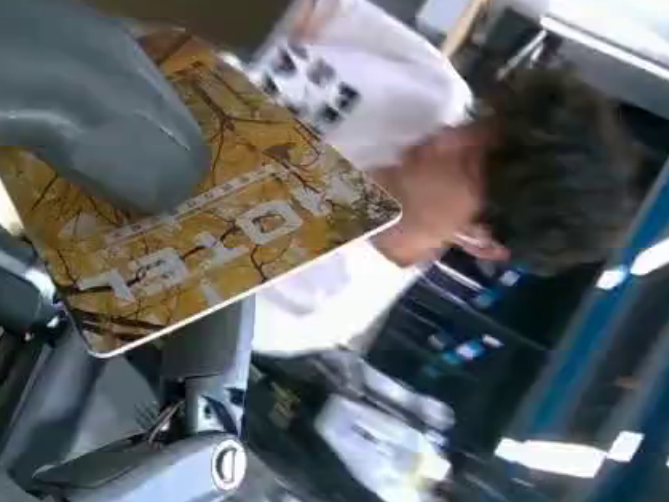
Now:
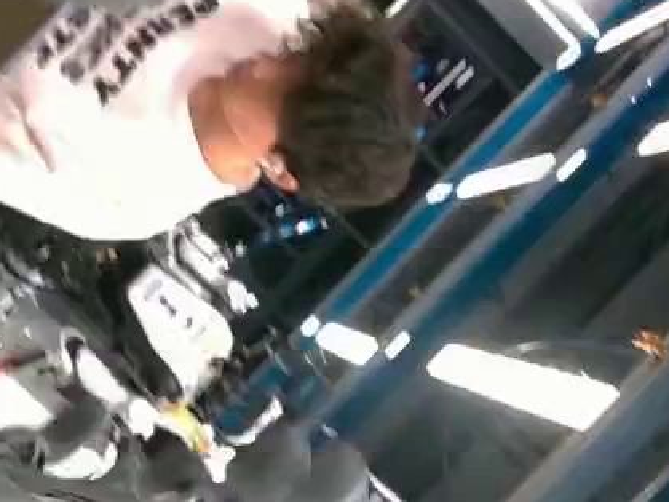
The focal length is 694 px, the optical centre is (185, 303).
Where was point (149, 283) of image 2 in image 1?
[338, 414]
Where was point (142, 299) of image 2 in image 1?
[335, 432]
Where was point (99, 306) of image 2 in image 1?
[293, 448]
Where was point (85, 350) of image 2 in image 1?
[290, 498]
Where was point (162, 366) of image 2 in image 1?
[374, 501]
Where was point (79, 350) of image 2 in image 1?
[284, 499]
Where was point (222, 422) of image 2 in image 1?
out of view
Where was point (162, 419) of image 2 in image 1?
out of view
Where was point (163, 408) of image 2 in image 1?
out of view
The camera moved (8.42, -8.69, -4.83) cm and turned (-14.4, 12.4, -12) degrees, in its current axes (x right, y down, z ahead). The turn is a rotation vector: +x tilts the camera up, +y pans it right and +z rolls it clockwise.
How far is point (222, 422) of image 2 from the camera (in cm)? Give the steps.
In image 1: out of view, so can't triangulate
Depth by eye ≈ 252.1 cm
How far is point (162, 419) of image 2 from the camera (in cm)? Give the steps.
In image 1: out of view, so can't triangulate
Depth by eye ≈ 228.7 cm
